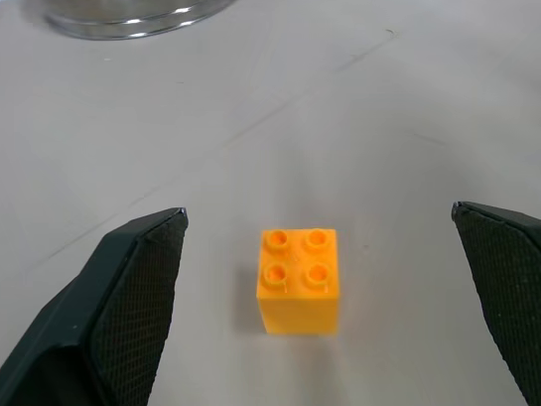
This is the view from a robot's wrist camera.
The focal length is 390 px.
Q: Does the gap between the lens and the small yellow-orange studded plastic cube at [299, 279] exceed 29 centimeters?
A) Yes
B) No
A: B)
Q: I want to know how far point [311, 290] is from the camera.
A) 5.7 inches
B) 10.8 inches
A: A)
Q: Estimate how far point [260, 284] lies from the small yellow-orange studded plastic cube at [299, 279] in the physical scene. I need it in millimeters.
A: 15 millimeters.
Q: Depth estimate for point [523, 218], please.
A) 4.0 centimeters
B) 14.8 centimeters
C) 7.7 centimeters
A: C)
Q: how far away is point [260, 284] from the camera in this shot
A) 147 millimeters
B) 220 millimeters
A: A)
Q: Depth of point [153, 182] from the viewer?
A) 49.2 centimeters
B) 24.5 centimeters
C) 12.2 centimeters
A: B)
